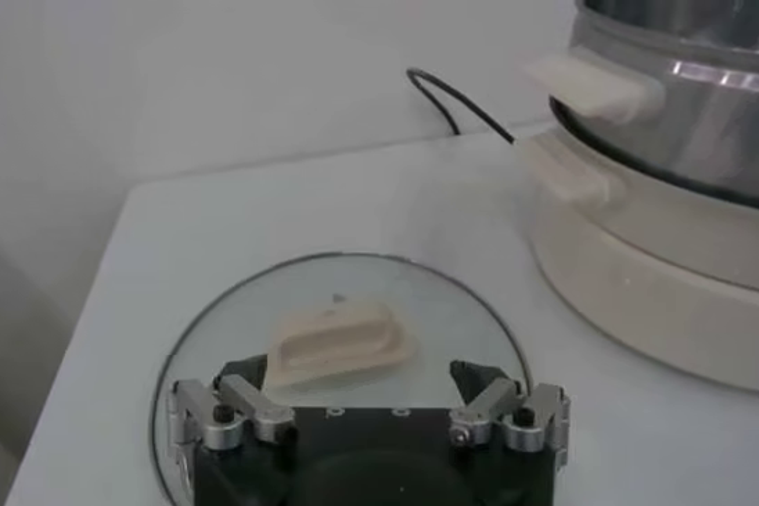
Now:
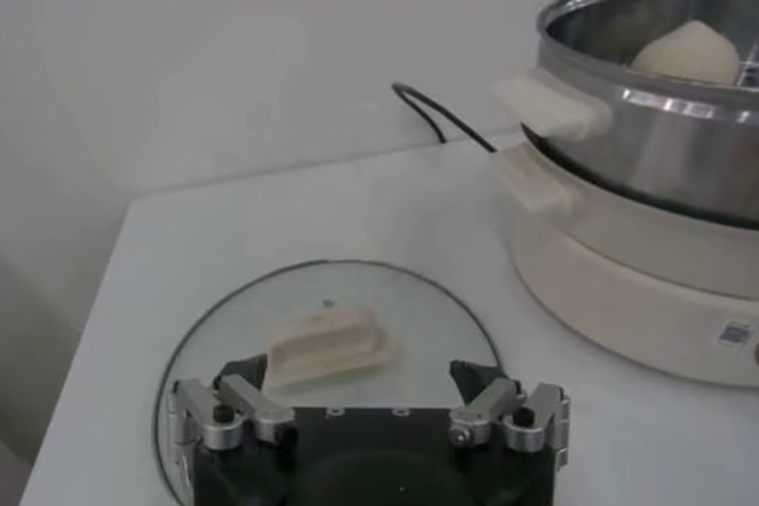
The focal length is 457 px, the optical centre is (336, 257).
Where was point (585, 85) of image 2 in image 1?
[632, 60]
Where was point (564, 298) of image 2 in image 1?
[594, 297]
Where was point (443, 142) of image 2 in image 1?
[457, 133]
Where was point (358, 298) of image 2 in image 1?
[370, 293]
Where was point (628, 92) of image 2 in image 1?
[679, 65]
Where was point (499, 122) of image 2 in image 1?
[513, 117]
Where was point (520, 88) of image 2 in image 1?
[556, 65]
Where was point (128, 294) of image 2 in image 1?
[125, 285]
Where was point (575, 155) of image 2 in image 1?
[616, 140]
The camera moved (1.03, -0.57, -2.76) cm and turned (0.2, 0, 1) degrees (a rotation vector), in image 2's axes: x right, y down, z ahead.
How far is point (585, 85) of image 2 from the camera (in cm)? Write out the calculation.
Same point in image 1: (632, 60)
Lens distortion: small
With the camera's turn undone = (632, 60) rotated by (-0.2, 0, -1) degrees = (628, 57)
Disparity in x = 628 - 585 = 43 px
Pixels from centre = 628 - 336 = 292 px
Depth = (focal length * move right - pixels from centre * move ahead) / disparity = (457 * 1.03 - 292 * (-2.76)) / 43 = (470.71 - (-805.92)) / 43 = 1276.63 / 43 = 29.7 cm
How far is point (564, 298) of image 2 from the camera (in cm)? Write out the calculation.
Same point in image 1: (594, 297)
Lens distortion: small
With the camera's turn undone = (594, 297) rotated by (-0.2, 0, -1) degrees = (595, 294)
Disparity in x = 595 - 564 = 31 px
Pixels from centre = 595 - 336 = 259 px
Depth = (focal length * move right - pixels from centre * move ahead) / disparity = (457 * 1.03 - 259 * (-2.76)) / 31 = (470.71 - (-714.84)) / 31 = 1185.55 / 31 = 38.2 cm
